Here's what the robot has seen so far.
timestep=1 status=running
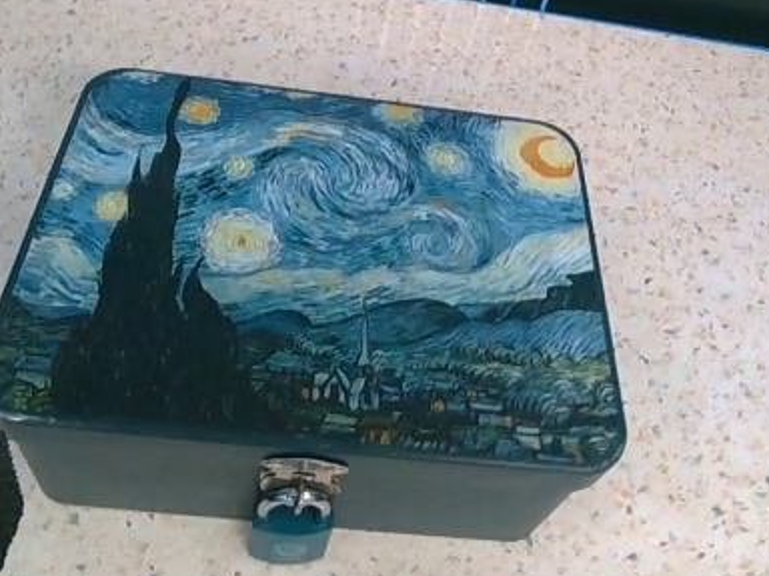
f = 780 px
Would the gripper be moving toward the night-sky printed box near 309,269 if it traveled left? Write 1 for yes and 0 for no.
1
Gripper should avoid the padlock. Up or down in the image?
up
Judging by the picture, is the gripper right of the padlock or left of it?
right
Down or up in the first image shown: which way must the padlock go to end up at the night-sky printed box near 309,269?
up
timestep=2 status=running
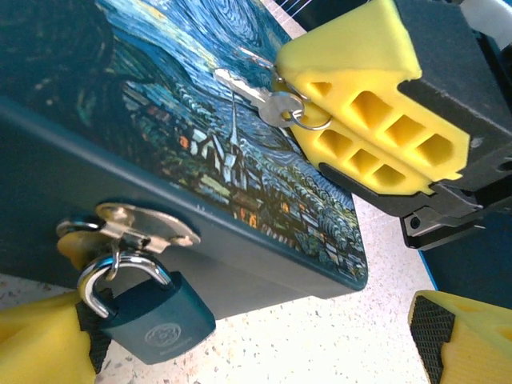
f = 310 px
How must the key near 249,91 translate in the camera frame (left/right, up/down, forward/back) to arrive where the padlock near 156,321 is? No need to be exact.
left 2 centimeters; down 6 centimeters; back 1 centimeter
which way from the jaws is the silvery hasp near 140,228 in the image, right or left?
left
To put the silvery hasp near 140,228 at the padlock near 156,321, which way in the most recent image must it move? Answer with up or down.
down
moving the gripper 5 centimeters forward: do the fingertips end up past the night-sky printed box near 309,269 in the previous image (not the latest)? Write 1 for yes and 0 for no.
0
